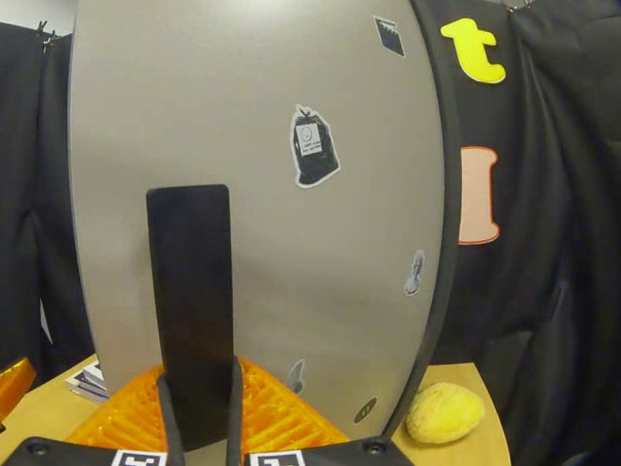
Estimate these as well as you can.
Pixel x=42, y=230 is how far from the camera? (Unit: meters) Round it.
around 0.72m
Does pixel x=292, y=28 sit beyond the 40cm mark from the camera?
no
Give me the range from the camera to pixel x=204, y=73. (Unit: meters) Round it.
around 0.13m
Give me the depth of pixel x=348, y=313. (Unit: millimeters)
around 212mm
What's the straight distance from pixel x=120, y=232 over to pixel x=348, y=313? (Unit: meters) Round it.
around 0.15m
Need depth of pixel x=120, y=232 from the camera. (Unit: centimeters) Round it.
around 11cm
